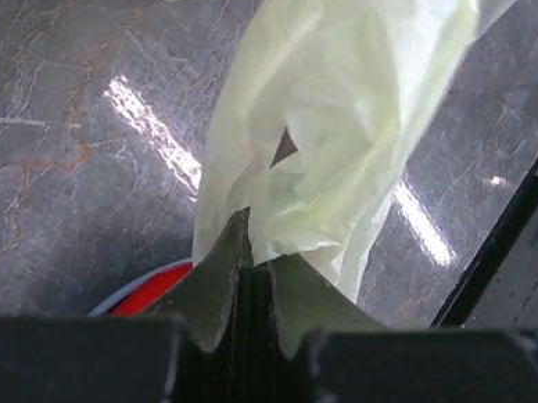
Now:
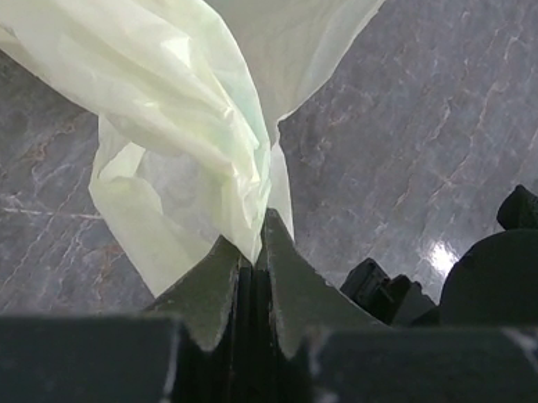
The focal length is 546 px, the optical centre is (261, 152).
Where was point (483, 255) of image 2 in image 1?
moved
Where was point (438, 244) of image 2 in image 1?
[426, 162]
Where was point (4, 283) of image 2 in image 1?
out of view
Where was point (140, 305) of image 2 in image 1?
[72, 236]
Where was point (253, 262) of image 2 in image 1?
on the gripper
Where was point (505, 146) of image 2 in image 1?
[506, 52]
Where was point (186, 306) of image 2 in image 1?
on the gripper
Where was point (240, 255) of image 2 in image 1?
on the gripper
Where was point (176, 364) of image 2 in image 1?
on the gripper
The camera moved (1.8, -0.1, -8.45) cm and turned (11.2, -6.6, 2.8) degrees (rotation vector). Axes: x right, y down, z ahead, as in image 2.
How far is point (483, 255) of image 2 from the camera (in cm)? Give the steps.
Match in image 1: it moved, so can't triangulate
Estimated depth: about 16.1 cm
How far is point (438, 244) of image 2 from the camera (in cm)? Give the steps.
Match in image 1: (426, 162)
Lens distortion: small
Corrected for the turn = (426, 162) rotated by (-11.2, 6.6, -2.8) degrees = (505, 263)
Shift in x = 505 - 438 = 67 px
Pixels from centre = 505 - 261 = 244 px
Depth = (focal length * move right - pixels from centre * move ahead) / shift = (546 * 1.8 - 244 * (-8.45)) / 67 = (982.8 - (-2061.8)) / 67 = 3044.6 / 67 = 45.4 cm
